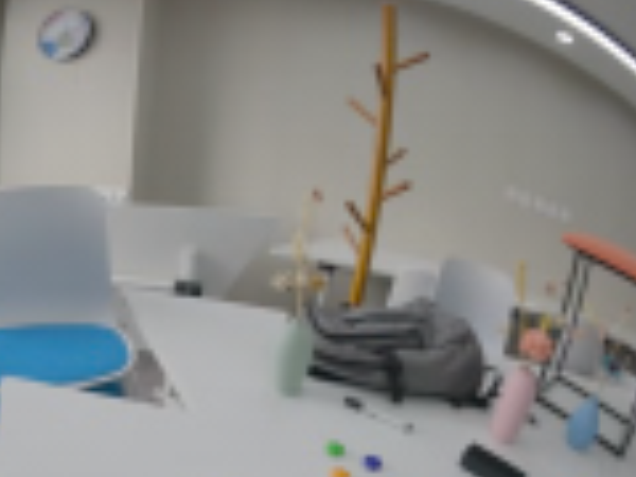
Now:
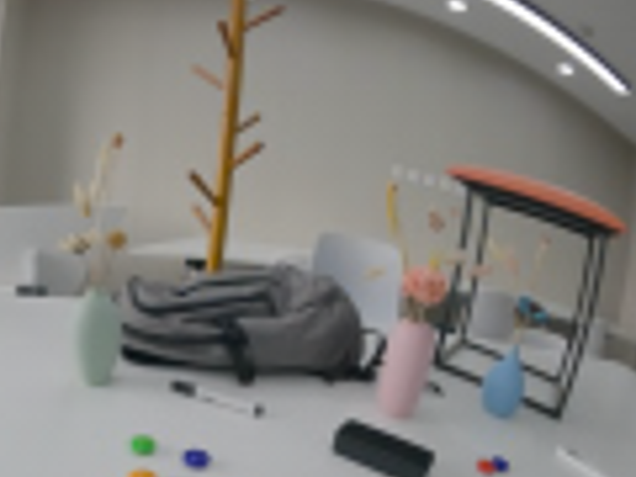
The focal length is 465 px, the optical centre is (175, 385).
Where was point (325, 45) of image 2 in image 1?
[448, 65]
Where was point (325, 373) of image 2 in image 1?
[455, 400]
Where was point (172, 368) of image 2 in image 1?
[343, 385]
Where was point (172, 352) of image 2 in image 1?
[345, 372]
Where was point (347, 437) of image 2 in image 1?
[469, 455]
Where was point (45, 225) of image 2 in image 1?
[203, 228]
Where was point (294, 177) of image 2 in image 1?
[418, 191]
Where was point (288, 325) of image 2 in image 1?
[433, 360]
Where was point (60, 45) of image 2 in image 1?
[198, 43]
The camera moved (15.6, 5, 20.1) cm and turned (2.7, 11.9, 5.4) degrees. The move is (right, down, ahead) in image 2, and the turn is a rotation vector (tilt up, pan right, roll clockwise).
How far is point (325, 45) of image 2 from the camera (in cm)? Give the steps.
Match in image 1: (448, 65)
Lens distortion: too large to triangulate
Depth: about 221.1 cm
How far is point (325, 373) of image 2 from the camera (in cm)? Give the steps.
Match in image 1: (455, 400)
Lens distortion: too large to triangulate
Depth: about 81.6 cm
